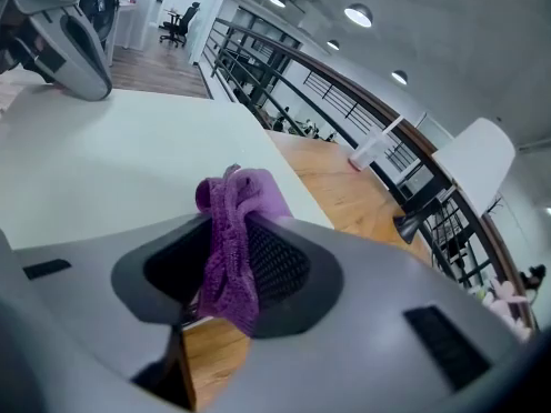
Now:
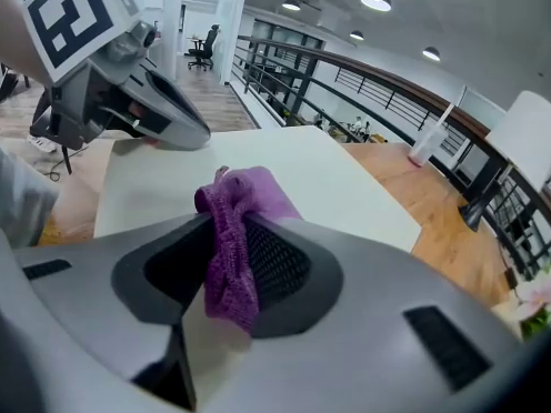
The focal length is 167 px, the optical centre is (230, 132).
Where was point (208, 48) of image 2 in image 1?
[184, 24]
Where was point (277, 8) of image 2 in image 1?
[263, 0]
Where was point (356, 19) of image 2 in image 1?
[336, 28]
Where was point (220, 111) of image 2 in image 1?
[181, 90]
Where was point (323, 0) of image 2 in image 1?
[310, 3]
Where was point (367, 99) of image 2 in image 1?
[329, 106]
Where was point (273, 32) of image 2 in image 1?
[254, 23]
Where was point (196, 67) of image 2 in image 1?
[167, 41]
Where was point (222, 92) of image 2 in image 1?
[189, 72]
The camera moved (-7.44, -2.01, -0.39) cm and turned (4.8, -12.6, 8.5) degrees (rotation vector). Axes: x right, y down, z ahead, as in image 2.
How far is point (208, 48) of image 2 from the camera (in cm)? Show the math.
Same point in image 1: (184, 24)
Lens distortion: too large to triangulate
Depth by eye ~ 420.3 cm
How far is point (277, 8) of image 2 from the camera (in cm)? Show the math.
Same point in image 1: (263, 0)
Lens distortion: too large to triangulate
Depth by eye ~ 476.1 cm
